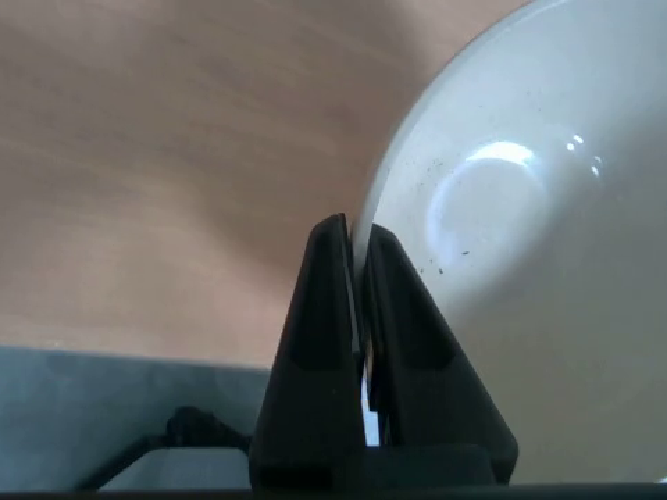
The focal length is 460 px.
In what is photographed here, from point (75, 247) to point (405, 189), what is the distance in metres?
0.110

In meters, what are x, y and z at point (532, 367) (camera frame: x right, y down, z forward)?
(0.079, 0.046, 0.179)

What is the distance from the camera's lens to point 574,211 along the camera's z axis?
18.0 cm

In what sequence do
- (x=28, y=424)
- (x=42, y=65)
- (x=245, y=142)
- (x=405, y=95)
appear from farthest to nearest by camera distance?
(x=28, y=424), (x=405, y=95), (x=245, y=142), (x=42, y=65)

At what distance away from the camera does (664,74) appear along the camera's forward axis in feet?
0.476

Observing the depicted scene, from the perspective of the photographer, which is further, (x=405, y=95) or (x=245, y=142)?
(x=405, y=95)

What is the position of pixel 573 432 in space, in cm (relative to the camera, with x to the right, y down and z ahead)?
(8.8, 6.7, 16.5)

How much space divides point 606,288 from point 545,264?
2.4 centimetres

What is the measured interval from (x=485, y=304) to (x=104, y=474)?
0.912 m

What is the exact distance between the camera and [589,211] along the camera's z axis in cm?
17.9

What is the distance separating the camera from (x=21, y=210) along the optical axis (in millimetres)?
136

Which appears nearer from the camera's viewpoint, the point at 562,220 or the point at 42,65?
the point at 42,65

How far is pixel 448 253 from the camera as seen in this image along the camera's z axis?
17.6 centimetres

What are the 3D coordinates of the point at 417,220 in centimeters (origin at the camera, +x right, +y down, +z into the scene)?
(3.0, -1.1, 16.5)

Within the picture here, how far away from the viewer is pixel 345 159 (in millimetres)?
201

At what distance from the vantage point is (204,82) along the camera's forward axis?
171 mm

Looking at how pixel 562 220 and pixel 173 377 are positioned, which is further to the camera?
pixel 173 377

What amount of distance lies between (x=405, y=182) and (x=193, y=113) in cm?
8.3

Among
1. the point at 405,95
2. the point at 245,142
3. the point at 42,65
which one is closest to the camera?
the point at 42,65

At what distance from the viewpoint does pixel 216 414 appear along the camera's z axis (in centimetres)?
94.2

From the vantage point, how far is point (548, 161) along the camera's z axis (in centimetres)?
17.3

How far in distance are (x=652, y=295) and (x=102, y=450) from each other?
0.943m
